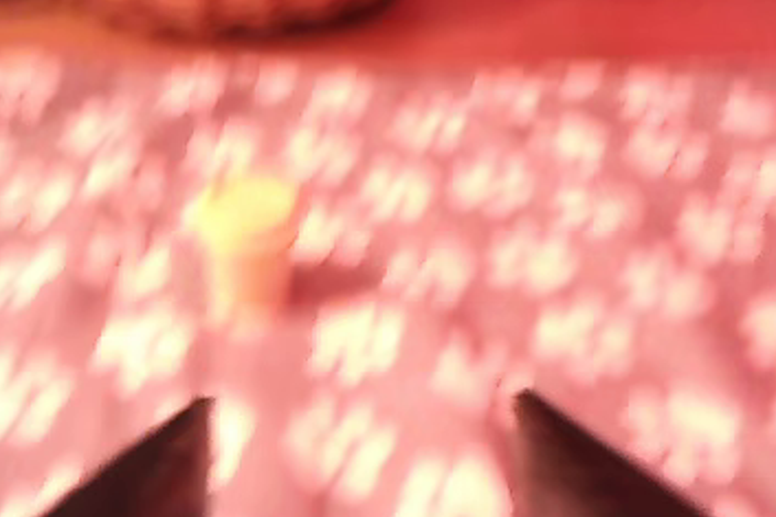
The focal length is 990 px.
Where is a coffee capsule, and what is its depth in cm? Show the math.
Pixel: (245, 245)
Endpoints: (241, 172), (241, 322)
Span in pixels = 322 - 172 = 150 px
Physical span ≈ 5.0 cm
Depth = focal length * physical span / span in pixels = 990 * 5.0 / 150 = 33.0 cm
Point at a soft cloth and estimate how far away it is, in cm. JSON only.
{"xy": [711, 287], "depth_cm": 34.9}
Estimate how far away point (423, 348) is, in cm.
32.2
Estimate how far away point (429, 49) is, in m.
0.497
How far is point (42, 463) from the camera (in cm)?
28.6
